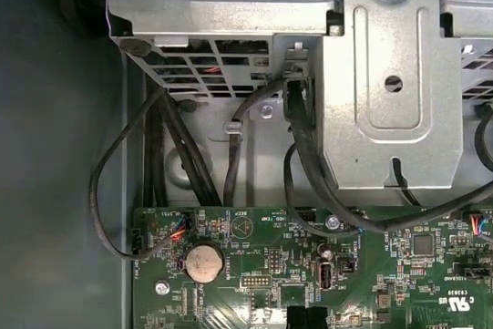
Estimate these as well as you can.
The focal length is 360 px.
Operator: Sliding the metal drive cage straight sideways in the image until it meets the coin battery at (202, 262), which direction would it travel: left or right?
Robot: Left.
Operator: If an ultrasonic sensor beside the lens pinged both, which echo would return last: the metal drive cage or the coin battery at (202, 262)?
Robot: The coin battery.
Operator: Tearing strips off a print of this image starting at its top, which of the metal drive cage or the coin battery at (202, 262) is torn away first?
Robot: The metal drive cage.
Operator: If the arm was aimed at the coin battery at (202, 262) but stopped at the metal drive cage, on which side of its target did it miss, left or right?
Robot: Right.
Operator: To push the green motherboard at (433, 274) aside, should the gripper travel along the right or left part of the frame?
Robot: Right.
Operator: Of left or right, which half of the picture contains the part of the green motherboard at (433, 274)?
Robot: Right.
